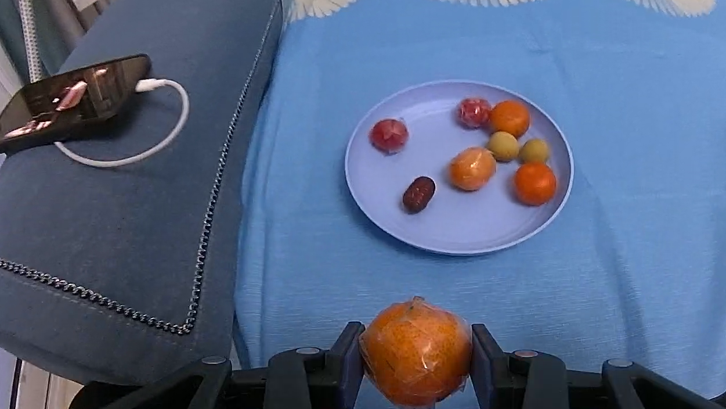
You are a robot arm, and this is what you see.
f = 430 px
Input: Before I do anything, I need to know how wide the plate is. [cm]
Output: 19.8
Input: Looking at this photo, what's the depth of the date located at (420, 193) in cm?
Output: 35.5
Input: Grasp planning: width of the orange fruit located at (536, 185) in cm?
Output: 3.5
